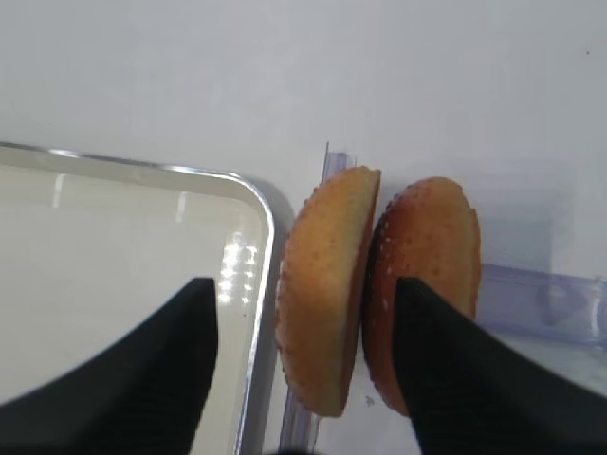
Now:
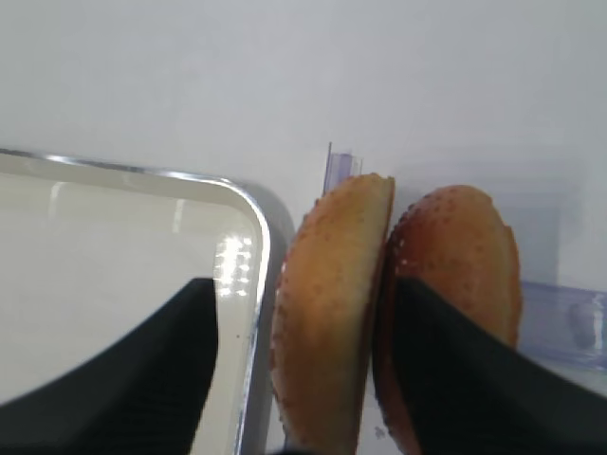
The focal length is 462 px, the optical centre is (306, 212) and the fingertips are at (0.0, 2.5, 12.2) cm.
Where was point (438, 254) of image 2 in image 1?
[415, 232]
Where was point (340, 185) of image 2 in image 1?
[334, 175]
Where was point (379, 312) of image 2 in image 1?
[367, 282]
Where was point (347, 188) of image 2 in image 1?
[340, 176]
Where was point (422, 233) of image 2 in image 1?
[403, 216]
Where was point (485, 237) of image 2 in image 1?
[453, 217]
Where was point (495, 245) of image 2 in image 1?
[461, 223]
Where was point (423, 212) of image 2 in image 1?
[404, 199]
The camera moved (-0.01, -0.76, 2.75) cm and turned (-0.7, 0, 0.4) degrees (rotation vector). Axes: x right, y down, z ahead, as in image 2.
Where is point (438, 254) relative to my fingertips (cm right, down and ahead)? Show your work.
Match in image 1: (415, 232)
Lens distortion: small
Corrected for the turn = (415, 232) rotated by (0.7, 0, -0.4) degrees = (415, 226)
Shift in y = 226 − 254 = -28 px
Pixels from centre = 226 − 212 = 14 px
Depth = (focal length × move down − pixels from centre × move ahead) / shift = (462 × (-0.76) − 14 × 2.75) / (-28) = (-351.12 − 38.5) / (-28) = -389.62 / (-28) = 13.9 cm
Right of the camera = (x − centre x) × depth / focal length = (438 − 306) × 13.9 / 462 = 4.0 cm
Down from the camera = (y − centre y) × depth / focal length = (254 − 212) × 13.9 / 462 = 1.3 cm
Offset = (right, down, depth) − fingertips = (4.0, 1.3, 13.9) − (0.0, 2.5, 12.2) = (4.0, -1.2, 1.7) cm
Between the fingers? no
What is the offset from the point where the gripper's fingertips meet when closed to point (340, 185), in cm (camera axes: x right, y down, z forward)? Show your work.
Match in image 1: (334, 175)
Lens distortion: small
Corrected for the turn = (334, 175) rotated by (0.7, 0, -0.4) degrees = (334, 169)
Shift in y = 169 − 185 = -16 px
Pixels from centre = 169 − 212 = -43 px
Depth = (focal length × move down − pixels from centre × move ahead) / shift = (462 × (-0.76) − (-43) × 2.75) / (-16) = (-351.12 − (-118.25)) / (-16) = -232.87 / (-16) = 14.6 cm
Right of the camera = (x − centre x) × depth / focal length = (340 − 306) × 14.6 / 462 = 1.1 cm
Down from the camera = (y − centre y) × depth / focal length = (185 − 212) × 14.6 / 462 = -0.9 cm
Offset = (right, down, depth) − fingertips = (1.1, -0.9, 14.6) − (0.0, 2.5, 12.2) = (1.1, -3.4, 2.4) cm
Between the fingers? no
